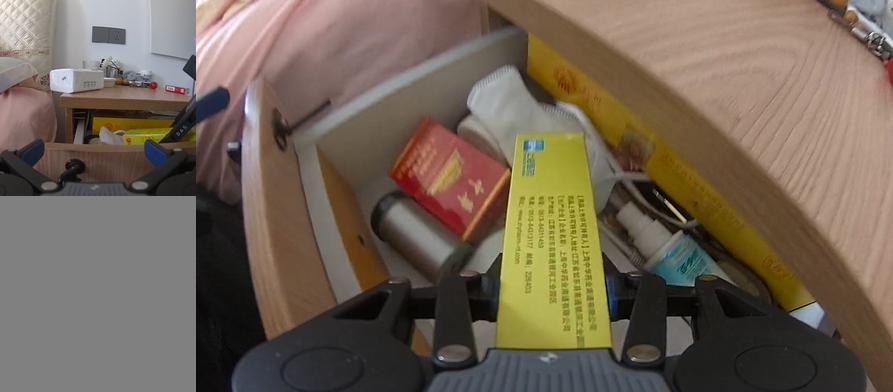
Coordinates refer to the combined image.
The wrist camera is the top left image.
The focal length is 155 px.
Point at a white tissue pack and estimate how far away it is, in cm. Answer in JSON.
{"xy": [76, 80], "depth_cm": 36.6}
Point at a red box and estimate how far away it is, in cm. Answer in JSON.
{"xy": [176, 89], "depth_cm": 50.1}
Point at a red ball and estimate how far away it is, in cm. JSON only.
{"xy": [153, 85], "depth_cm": 57.2}
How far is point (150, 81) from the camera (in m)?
0.754
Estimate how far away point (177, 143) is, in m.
0.180
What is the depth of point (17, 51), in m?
0.571
